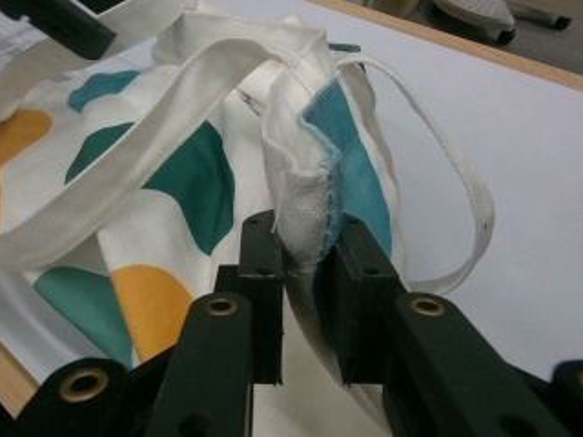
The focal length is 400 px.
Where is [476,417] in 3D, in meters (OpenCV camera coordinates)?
(0.023, 0.025, 0.051)

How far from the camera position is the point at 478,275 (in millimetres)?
267

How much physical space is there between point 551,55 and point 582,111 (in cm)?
158.3

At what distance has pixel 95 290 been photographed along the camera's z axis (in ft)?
0.629

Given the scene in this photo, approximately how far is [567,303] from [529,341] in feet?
0.139

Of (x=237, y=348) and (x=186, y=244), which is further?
(x=186, y=244)

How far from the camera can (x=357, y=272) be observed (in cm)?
8.1

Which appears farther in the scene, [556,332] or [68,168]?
[556,332]

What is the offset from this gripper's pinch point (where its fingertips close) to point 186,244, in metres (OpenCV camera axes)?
(-0.052, 0.006, 0.077)

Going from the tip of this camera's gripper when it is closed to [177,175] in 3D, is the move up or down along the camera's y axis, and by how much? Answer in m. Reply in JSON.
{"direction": "up", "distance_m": 0.029}

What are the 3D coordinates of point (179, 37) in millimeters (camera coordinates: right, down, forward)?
(-70, -113, 241)

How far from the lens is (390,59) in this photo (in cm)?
43.7

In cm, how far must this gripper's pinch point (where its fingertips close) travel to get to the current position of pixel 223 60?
9.3

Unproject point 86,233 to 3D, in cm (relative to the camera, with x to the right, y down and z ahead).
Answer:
(-9.7, 0.7, 18.1)

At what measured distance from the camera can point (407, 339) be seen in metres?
0.069

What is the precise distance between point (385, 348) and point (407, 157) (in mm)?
276

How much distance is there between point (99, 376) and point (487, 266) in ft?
0.874

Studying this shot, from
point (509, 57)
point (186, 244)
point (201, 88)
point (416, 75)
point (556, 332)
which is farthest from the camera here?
point (509, 57)

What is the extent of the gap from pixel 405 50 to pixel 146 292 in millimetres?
403

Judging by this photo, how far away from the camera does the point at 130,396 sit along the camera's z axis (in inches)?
2.36

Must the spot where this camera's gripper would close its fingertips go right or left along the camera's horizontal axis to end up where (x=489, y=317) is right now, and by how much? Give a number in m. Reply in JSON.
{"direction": "right", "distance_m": 0.118}

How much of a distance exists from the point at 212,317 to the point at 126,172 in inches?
4.96

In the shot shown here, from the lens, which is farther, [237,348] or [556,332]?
[556,332]

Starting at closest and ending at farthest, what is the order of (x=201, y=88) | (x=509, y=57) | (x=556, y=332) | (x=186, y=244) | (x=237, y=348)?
(x=237, y=348) < (x=201, y=88) < (x=186, y=244) < (x=556, y=332) < (x=509, y=57)

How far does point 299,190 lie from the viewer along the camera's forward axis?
0.306 feet

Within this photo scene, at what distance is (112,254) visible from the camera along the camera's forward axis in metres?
0.176

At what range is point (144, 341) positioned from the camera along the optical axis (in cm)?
16.3
